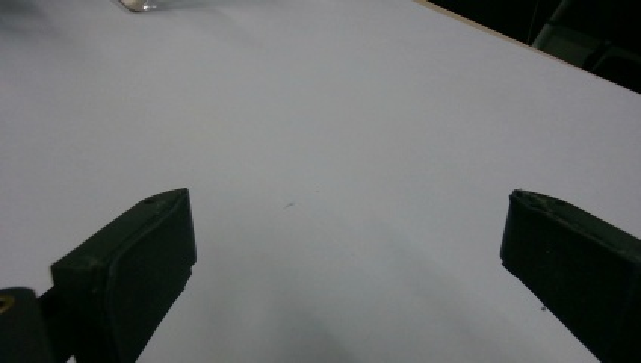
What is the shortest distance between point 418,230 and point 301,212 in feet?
0.20

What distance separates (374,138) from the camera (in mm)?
224

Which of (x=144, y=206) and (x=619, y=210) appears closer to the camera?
(x=144, y=206)

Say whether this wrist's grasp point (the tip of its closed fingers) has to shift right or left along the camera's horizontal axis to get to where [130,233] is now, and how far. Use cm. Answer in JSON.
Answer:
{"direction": "left", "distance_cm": 4.6}

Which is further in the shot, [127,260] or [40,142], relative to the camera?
[40,142]

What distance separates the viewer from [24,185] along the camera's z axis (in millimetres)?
156

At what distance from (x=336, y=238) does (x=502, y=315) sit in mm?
83

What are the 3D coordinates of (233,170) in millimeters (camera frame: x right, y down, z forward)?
(-48, -6, 184)

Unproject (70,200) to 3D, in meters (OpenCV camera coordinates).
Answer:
(-0.118, 0.009, 0.154)

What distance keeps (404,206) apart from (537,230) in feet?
0.35

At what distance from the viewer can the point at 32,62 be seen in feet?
0.73

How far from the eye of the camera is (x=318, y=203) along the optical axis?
0.18 m

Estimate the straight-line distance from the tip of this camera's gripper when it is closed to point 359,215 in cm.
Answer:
6.6

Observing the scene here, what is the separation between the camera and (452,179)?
0.21 meters

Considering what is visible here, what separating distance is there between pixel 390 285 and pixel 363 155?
0.09m

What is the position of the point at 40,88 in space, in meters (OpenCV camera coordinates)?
(-0.178, -0.059, 0.207)

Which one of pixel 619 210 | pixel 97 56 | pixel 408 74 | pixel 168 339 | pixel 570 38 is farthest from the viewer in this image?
pixel 570 38

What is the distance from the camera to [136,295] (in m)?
0.06

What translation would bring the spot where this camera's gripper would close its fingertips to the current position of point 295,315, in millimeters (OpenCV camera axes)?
(-19, 48, 22)

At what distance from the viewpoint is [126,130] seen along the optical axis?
0.19m

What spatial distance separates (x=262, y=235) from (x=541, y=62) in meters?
0.38

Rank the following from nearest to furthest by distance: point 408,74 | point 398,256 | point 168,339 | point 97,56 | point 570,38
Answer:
point 168,339, point 398,256, point 97,56, point 408,74, point 570,38

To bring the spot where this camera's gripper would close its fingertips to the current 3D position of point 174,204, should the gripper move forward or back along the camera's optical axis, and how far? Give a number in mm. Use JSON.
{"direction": "back", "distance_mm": 34}

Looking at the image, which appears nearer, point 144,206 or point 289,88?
point 144,206

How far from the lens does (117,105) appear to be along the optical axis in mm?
207

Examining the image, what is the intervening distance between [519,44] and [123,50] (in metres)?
0.43

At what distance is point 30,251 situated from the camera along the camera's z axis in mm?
135
